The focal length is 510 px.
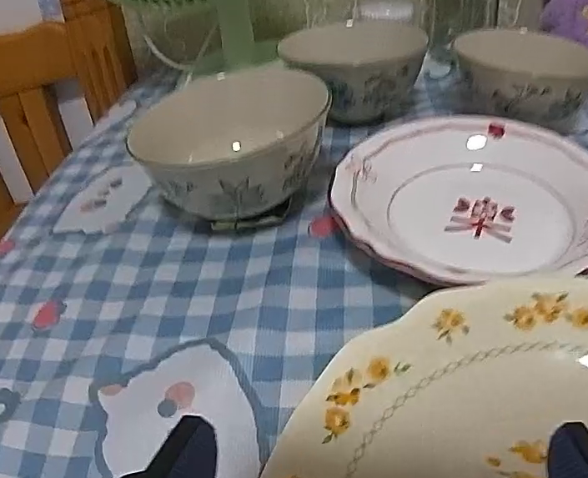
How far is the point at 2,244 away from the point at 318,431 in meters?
0.324

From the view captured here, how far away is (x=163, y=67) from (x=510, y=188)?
0.508 metres

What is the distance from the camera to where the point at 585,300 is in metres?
0.198

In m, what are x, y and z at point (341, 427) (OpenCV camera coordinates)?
(0.016, 0.069, 0.180)

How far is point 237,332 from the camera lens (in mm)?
258

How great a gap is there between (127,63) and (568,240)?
593 mm

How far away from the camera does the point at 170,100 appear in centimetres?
33.8

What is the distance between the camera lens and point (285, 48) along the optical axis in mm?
416

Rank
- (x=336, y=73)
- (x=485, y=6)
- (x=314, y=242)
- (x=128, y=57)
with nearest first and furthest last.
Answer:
(x=314, y=242), (x=336, y=73), (x=485, y=6), (x=128, y=57)

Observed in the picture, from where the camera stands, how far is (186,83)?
51.9 centimetres

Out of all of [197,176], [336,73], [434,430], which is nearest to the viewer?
[434,430]

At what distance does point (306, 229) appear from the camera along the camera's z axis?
0.314m

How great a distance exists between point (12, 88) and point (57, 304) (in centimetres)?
52.3

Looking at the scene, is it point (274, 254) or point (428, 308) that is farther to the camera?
point (274, 254)

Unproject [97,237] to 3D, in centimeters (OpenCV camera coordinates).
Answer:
(-14.2, -0.3, 35.0)

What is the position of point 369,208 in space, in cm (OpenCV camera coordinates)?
(4.4, -1.8, 29.8)

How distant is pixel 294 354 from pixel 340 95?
0.220 m

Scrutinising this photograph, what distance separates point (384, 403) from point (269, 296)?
0.102 m

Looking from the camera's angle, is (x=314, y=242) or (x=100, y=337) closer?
(x=100, y=337)

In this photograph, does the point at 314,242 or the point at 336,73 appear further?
the point at 336,73

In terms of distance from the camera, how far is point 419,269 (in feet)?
0.753

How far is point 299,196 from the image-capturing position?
350 millimetres

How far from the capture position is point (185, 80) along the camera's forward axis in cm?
54.4
